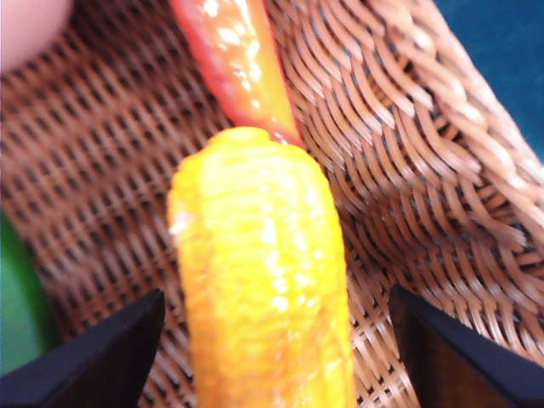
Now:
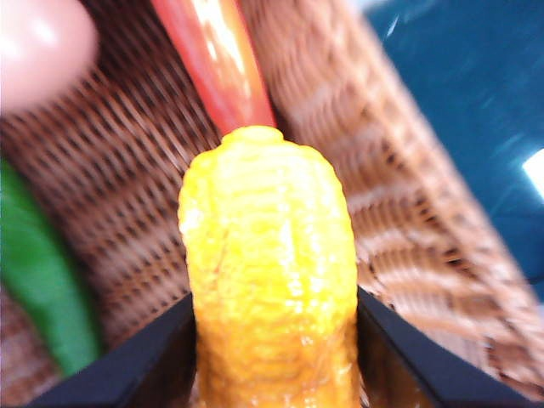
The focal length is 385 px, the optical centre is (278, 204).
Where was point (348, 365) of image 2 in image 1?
moved
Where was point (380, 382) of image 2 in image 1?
on the gripper
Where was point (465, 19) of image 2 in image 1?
out of view
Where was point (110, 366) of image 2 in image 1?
on the gripper
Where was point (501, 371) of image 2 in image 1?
out of view
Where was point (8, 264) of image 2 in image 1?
out of view
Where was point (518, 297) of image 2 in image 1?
out of view
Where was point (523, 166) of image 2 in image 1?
out of view
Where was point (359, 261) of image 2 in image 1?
hidden
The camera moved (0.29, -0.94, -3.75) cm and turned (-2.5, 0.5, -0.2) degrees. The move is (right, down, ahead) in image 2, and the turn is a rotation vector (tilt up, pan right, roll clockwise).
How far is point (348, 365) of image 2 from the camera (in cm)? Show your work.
In image 1: it moved, so can't triangulate
Estimated depth ≈ 10.0 cm
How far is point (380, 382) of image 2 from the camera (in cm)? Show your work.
In image 1: it moves with the camera, so can't triangulate
Estimated depth ≈ 9.4 cm
